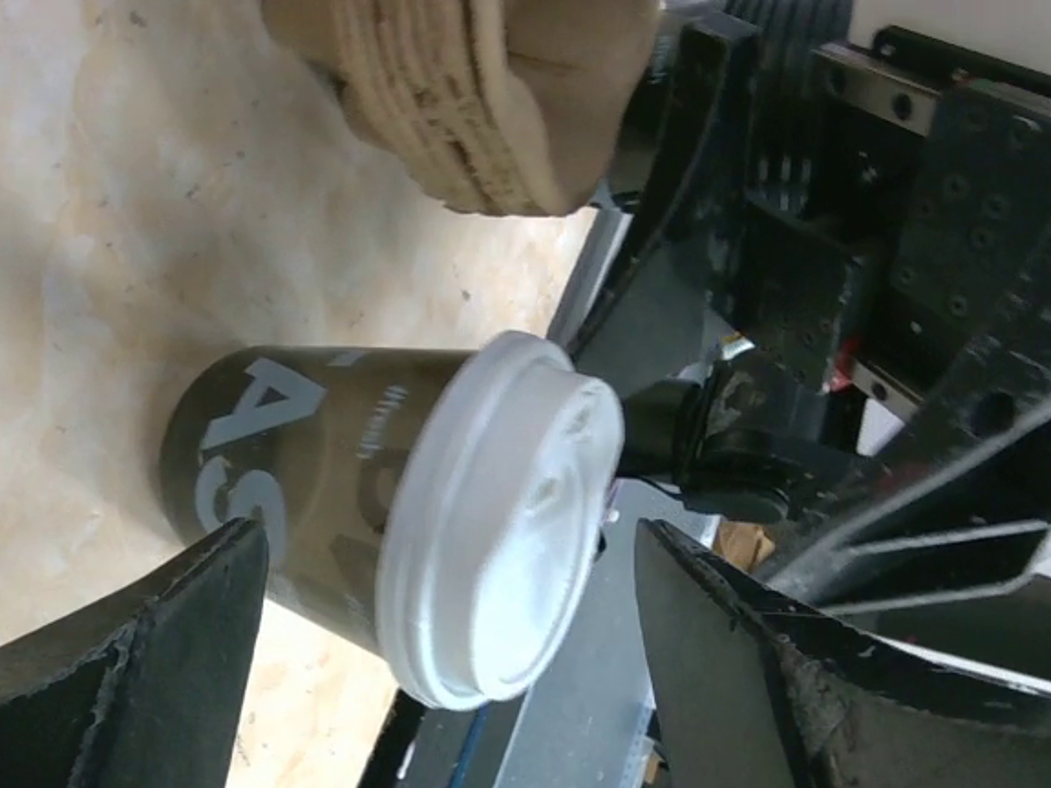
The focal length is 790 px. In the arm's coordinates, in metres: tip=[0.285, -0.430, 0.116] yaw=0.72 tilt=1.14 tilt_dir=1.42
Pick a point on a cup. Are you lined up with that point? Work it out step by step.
Cup: at (415, 465)
Spot straight below the gripper: (397, 530)
Gap right in the picture ≈ 0.006 m
Gap up in the picture ≈ 0.012 m
Picture right, in the arm's axes = (cos(yaw), sin(yaw)) = (cos(0.72), sin(0.72)) = (0.752, 0.659)
Picture up, in the arm's axes = (-sin(yaw), cos(yaw)) = (-0.659, 0.752)
Move = gap right × picture right + gap up × picture up = 0.006 × (0.752, 0.659) + 0.012 × (-0.659, 0.752) = (-0.003, 0.013) m
Target = tip + move = (0.285, -0.430) + (-0.003, 0.013) = (0.282, -0.417) m
Length of the move = √((-0.003)² + 0.013²) = 0.013 m
Lined up (within 0.02 m)? 0.013 < 0.02, so yes
